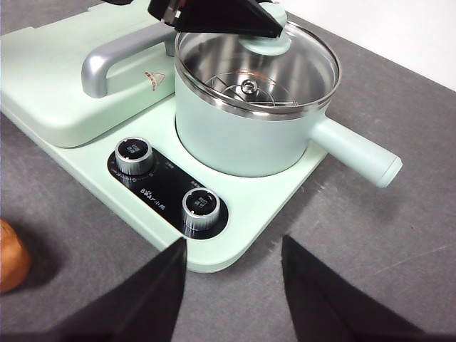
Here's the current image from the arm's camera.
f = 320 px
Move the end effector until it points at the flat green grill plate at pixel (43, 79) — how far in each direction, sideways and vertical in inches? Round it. Left: 8 inches / up: 2 inches.
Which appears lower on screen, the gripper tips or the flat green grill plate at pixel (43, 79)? The gripper tips.
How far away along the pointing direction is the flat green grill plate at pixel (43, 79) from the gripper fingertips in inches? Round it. 9 inches.
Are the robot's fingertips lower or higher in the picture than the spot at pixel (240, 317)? Higher.
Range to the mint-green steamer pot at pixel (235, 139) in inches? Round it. 11 inches.
